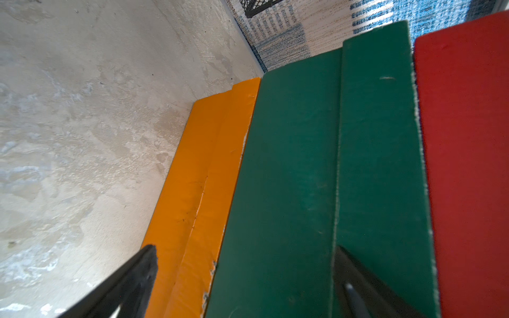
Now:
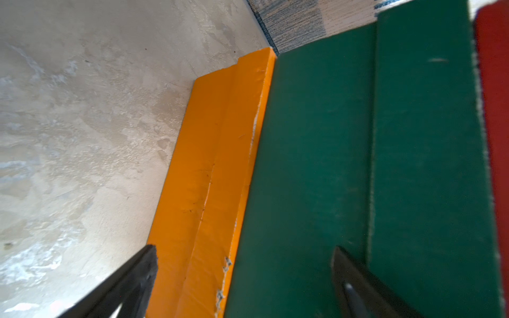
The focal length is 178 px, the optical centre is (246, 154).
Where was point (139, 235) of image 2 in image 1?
[132, 244]
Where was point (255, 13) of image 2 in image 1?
[251, 46]
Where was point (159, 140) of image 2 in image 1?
[158, 154]
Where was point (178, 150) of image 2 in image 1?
[175, 164]
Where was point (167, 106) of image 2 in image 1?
[168, 123]
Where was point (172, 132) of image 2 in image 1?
[171, 148]
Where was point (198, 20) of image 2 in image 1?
[200, 51]
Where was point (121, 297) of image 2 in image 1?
on the gripper
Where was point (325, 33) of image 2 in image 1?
hidden
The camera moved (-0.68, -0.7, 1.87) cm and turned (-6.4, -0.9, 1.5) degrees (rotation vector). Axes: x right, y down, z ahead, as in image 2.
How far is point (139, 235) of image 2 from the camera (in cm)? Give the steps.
Same point in image 1: (132, 244)
Lens distortion: small, but non-square pixels can throw off triangulation
Depth ≈ 18.7 cm
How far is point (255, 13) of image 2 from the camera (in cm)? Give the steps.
Same point in image 1: (251, 46)
Lens distortion: small, but non-square pixels can throw off triangulation
Depth ≈ 35.4 cm
